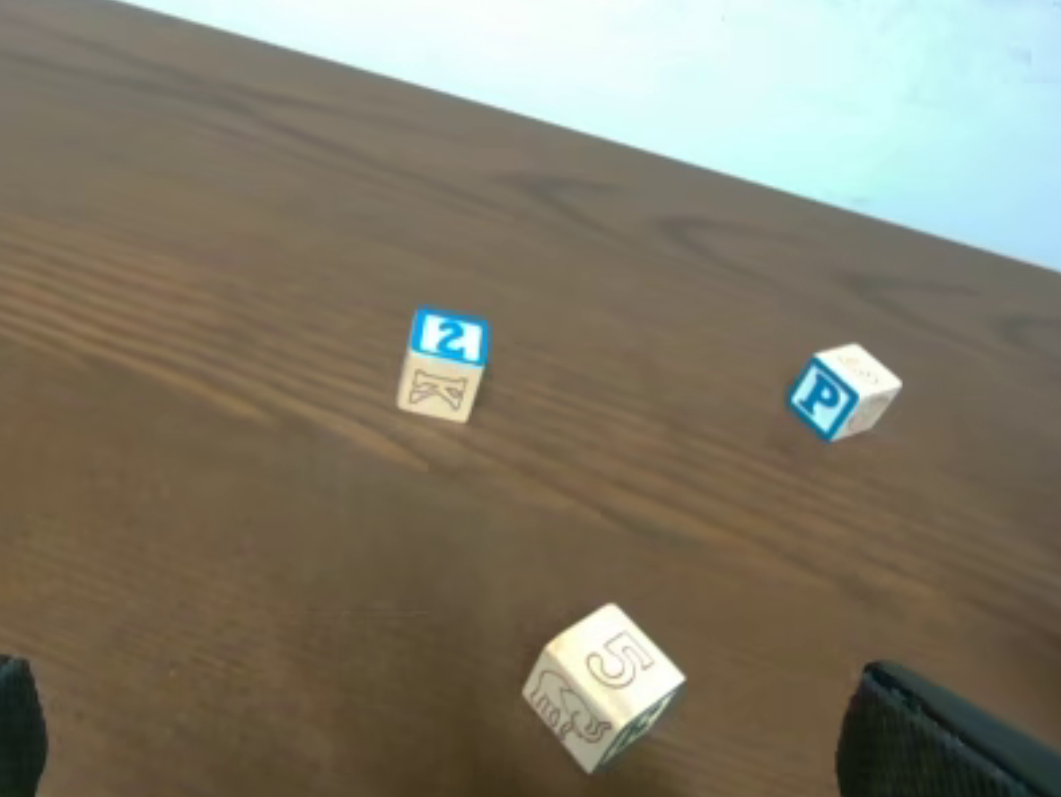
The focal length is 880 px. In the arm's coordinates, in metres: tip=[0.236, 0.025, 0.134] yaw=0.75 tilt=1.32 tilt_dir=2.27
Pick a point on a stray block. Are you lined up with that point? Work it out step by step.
Stray block: at (448, 337)
Going straight down, the gripper lands: below the image
Gap right in the image ≈ 0.028 m
Gap up in the image ≈ 0.219 m
Image right, in the arm's axes = (cos(yaw), sin(yaw)) = (cos(0.75), sin(0.75)) = (0.732, 0.682)
Image up, in the arm's axes = (-sin(yaw), cos(yaw)) = (-0.682, 0.732)
Move = gap right * image right + gap up * image up = 0.028 * (0.732, 0.682) + 0.219 * (-0.682, 0.732) = (-0.129, 0.179) m
Goal = tip + move = (0.236, 0.025) + (-0.129, 0.179) = (0.107, 0.204) m
Length of the move = sqrt((-0.129)^2 + 0.179^2) = 0.221 m
Lined up (within 0.02 m)? 0.221 >= 0.02, so no
